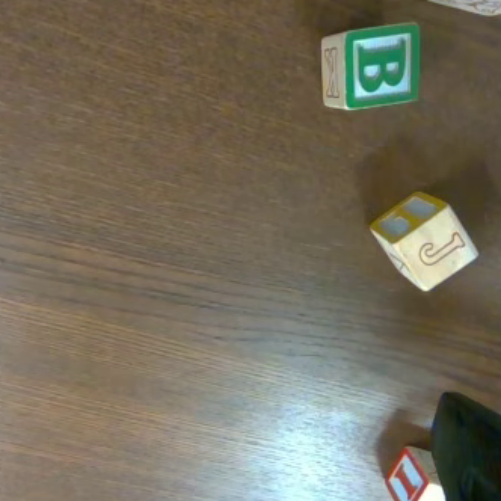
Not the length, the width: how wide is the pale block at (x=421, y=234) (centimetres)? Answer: 3.3cm
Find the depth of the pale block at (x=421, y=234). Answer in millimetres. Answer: 217mm
